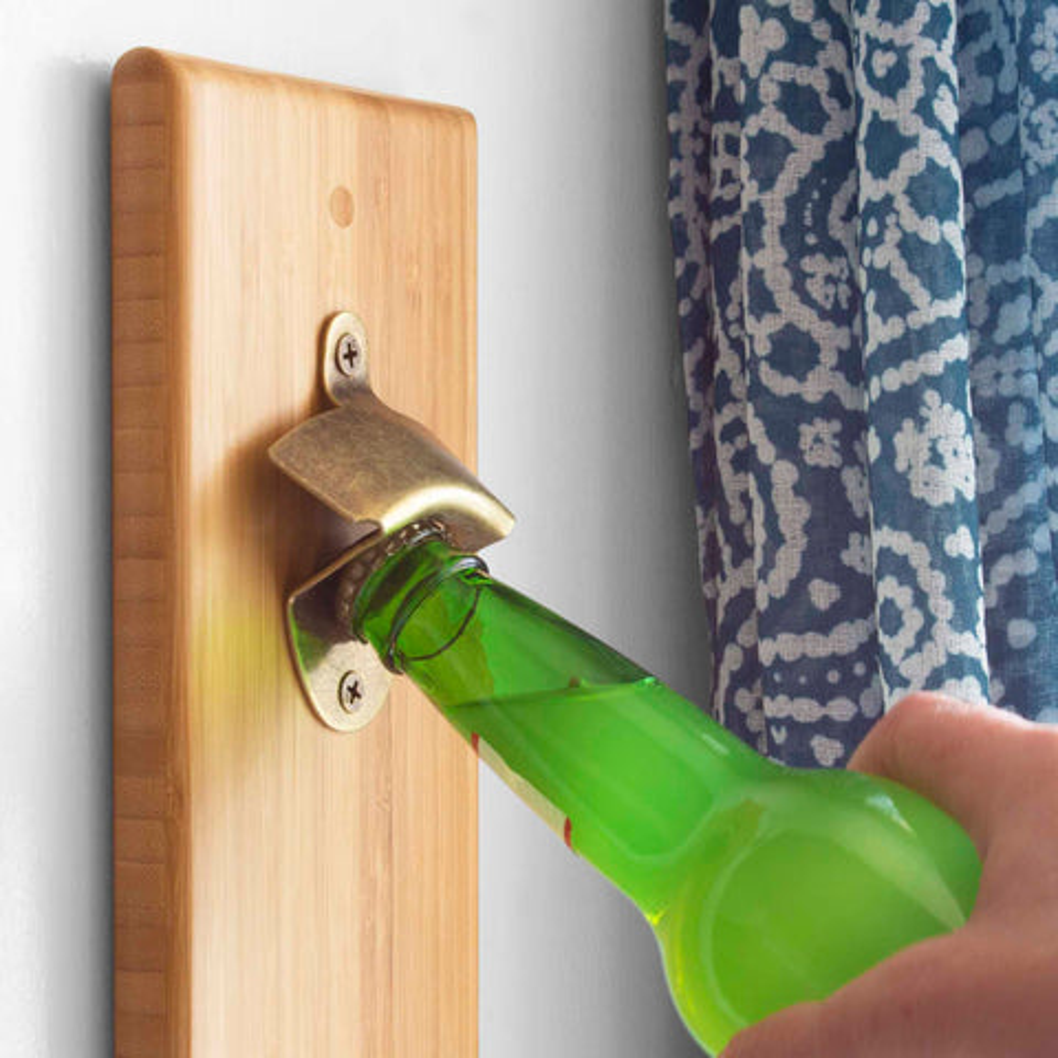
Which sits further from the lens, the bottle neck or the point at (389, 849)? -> point at (389, 849)
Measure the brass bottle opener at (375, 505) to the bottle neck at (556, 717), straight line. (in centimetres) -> 5.4
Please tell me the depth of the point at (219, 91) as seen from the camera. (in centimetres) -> 40.9
